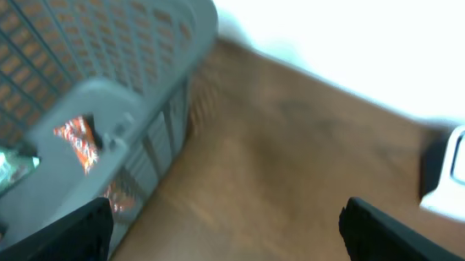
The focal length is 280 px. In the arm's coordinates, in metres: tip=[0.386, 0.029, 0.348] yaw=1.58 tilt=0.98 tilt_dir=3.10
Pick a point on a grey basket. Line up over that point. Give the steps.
Grey basket: at (84, 38)
Going straight down, the gripper lands at: (205, 258)
Gap right in the picture ≈ -0.203 m
Gap up in the picture ≈ 0.291 m
Picture right, in the arm's axes = (cos(yaw), sin(yaw)) = (cos(1.58), sin(1.58)) = (-0.009, 1.000)
Picture up, in the arm's axes = (-sin(yaw), cos(yaw)) = (-1.000, -0.009)
Move = gap right × picture right + gap up × picture up = -0.203 × (-0.009, 1.000) + 0.291 × (-1.000, -0.009) = (-0.289, -0.206) m
Target = tip + move = (0.386, 0.029) + (-0.289, -0.206) = (0.097, -0.177) m
Distance to move = √((-0.289)² + (-0.206)²) = 0.355 m
Lined up to begin with (within 0.02 m)? 0.355 ≥ 0.02, so no
